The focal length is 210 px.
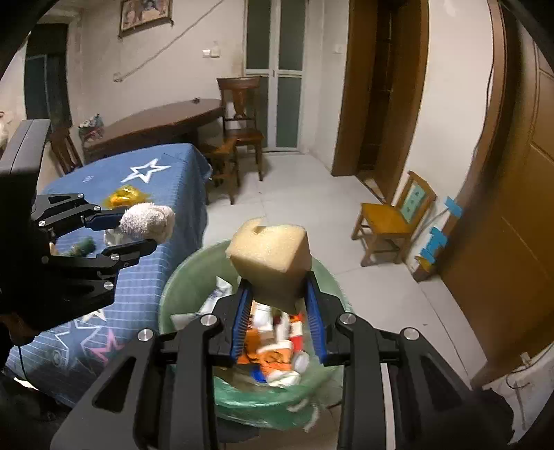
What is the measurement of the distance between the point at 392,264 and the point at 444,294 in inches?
15.94

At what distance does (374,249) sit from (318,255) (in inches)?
12.38

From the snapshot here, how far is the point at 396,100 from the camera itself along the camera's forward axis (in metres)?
1.31

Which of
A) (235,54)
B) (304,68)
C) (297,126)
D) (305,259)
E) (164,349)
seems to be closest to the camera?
(164,349)

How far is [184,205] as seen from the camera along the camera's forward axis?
1.364 ft

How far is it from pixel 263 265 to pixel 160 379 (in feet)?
0.21

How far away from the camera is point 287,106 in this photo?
1.97 metres

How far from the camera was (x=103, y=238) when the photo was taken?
0.27 meters

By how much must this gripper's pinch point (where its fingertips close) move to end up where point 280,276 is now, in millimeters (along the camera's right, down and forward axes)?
(-1, -16, -39)

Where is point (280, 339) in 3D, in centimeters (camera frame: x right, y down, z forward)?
(0.1, 16.1, 28.1)

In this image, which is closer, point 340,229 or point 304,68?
point 340,229

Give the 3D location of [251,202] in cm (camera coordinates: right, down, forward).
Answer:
(-20.6, -19.3, 153.6)

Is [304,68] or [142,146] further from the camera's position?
[304,68]

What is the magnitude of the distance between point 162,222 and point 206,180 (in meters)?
0.61

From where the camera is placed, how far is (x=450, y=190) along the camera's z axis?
2.434ft

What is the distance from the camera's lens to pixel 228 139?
58.20 inches

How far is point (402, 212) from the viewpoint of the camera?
1.06 meters

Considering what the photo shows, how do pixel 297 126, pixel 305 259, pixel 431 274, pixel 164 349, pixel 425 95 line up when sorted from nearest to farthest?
pixel 164 349
pixel 305 259
pixel 425 95
pixel 431 274
pixel 297 126

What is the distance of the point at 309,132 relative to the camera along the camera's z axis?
7.095 ft

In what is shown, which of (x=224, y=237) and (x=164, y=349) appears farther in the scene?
(x=224, y=237)

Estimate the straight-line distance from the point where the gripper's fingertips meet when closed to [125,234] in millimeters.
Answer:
147

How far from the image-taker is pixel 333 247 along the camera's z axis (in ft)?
4.04

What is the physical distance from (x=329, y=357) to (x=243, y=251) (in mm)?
57

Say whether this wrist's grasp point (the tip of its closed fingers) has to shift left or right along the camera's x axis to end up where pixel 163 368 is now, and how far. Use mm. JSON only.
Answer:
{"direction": "left", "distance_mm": 44}

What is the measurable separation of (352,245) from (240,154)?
150.7 cm

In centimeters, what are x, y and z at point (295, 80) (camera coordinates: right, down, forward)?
(16.0, -152.1, 178.6)

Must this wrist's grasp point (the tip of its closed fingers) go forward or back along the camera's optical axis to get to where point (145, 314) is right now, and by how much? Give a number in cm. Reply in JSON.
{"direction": "forward", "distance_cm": 7.4}
